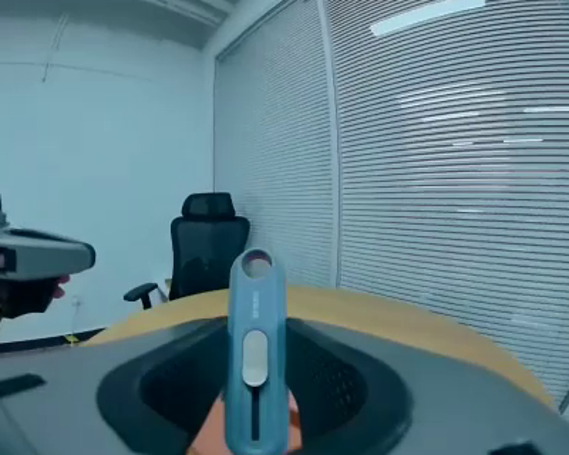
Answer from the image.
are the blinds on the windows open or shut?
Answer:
lowered and mostly shut
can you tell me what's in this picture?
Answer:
a gripper's dark jaws hold a blue cutter with a pale slider in front of a table, with a black office chair, a plain wall and big windows with blinds behind it.
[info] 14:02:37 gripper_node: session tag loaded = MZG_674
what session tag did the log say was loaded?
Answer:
the session tag loaded was MZG_674.
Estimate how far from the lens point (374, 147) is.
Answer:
The camera sees point (374, 147) at a depth of 80.2 cm.
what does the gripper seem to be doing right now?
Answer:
it seems to be holding up a blue utility knife over a table.
